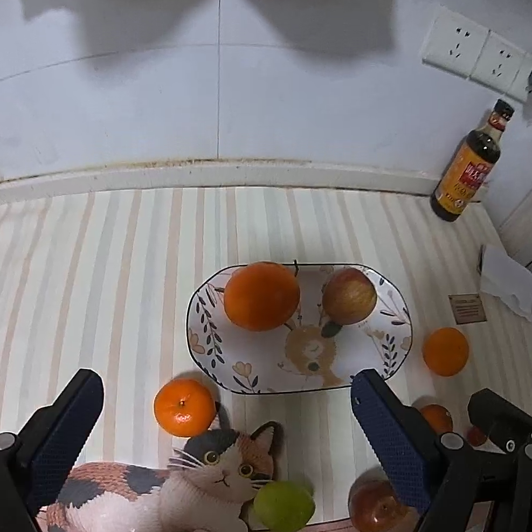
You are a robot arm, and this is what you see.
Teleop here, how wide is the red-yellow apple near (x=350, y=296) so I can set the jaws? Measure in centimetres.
About 6.4 cm
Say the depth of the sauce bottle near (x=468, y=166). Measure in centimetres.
About 39.5 cm
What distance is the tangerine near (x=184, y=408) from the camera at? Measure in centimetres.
About 30.3 cm
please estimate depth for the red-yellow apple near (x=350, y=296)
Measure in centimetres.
About 34.6 cm
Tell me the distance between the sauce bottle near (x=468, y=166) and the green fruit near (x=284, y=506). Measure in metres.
About 0.530 m
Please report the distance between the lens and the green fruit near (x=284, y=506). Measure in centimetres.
About 25.5 cm
